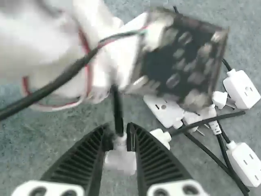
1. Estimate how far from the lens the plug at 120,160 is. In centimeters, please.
Roughly 12.8 centimeters from the viewpoint.
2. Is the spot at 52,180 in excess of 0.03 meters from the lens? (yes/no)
yes
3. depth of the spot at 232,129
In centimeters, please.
I'd say 26.0 centimeters.
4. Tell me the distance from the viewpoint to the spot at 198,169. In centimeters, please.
It's roughly 23.8 centimeters from the lens.
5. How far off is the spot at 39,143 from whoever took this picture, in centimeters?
It's roughly 20.9 centimeters from the lens.
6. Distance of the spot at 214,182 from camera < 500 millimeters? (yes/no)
yes
